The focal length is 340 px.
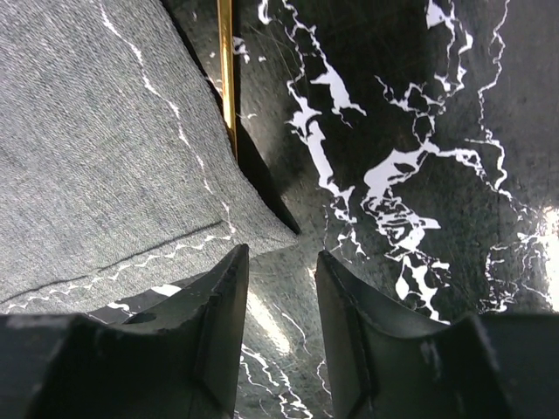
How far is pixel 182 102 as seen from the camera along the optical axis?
131 millimetres

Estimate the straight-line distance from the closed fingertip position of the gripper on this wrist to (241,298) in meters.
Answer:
0.028

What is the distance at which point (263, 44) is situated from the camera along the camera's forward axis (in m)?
0.116

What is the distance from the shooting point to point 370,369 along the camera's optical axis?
0.058m

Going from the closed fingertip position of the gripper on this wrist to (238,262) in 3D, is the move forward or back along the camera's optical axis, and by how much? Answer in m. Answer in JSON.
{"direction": "back", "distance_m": 0.024}

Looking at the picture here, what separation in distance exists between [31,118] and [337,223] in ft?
0.460

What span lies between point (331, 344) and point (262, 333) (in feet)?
0.387

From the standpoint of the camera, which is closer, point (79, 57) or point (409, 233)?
point (79, 57)

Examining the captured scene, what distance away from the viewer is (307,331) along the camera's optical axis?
20.5 centimetres

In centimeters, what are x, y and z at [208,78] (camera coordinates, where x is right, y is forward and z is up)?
(-2.7, 12.5, 4.9)

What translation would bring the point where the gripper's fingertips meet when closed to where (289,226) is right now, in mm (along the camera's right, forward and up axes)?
(5, 11, 13)

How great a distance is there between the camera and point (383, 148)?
0.431ft

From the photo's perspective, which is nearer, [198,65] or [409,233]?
[198,65]

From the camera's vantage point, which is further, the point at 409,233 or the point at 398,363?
the point at 409,233

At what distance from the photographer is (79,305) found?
0.223m

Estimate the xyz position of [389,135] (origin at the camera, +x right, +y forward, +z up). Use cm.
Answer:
(4.0, 12.8, 2.9)

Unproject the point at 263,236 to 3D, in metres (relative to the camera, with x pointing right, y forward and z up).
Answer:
(-0.009, 0.165, -0.011)

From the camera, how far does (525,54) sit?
10.6 cm

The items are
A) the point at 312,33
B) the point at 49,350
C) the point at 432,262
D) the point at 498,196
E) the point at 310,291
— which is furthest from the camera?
the point at 310,291

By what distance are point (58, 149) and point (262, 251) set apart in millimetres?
104

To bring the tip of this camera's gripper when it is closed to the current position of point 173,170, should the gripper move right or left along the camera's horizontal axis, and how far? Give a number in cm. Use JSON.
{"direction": "left", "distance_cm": 4.7}

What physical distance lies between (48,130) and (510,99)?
18.2 cm

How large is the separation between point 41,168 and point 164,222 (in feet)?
0.204

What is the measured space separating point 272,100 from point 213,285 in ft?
0.229

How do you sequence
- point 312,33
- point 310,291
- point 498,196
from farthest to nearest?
1. point 310,291
2. point 498,196
3. point 312,33

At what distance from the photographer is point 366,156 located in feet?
0.440

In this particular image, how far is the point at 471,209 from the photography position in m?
0.141
